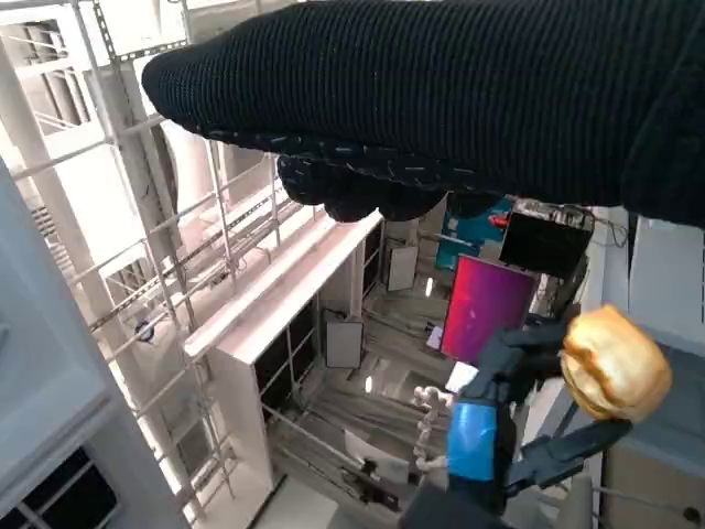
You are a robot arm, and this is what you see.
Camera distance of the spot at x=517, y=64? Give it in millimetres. About 66 mm.
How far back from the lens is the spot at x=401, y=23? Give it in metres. About 0.072 m.
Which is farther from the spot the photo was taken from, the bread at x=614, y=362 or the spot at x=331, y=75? The bread at x=614, y=362.
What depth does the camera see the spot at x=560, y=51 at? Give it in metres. About 0.064 m.
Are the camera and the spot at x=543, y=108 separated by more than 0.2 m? No.
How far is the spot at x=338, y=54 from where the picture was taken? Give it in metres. About 0.073 m.
